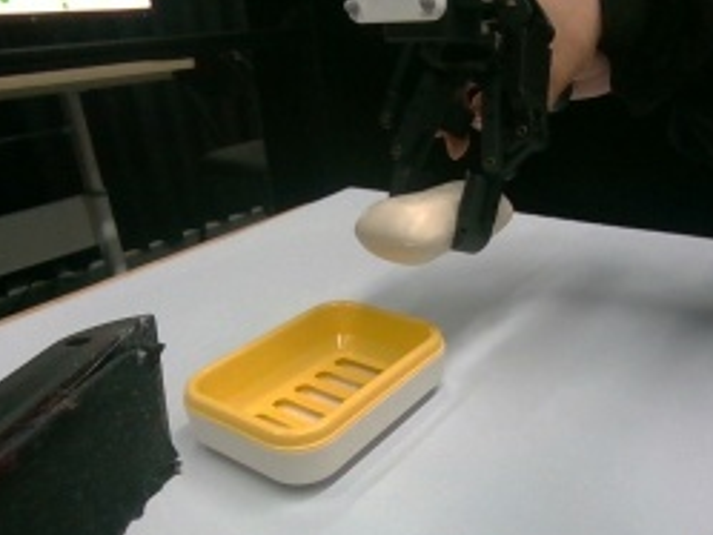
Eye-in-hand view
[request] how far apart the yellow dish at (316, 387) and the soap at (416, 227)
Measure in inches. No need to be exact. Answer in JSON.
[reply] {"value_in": 5}
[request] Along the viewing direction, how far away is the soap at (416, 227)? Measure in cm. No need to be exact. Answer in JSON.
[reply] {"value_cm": 31}
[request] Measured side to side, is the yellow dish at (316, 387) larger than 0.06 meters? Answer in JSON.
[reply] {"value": true}
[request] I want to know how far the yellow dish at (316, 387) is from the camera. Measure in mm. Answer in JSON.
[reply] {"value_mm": 360}
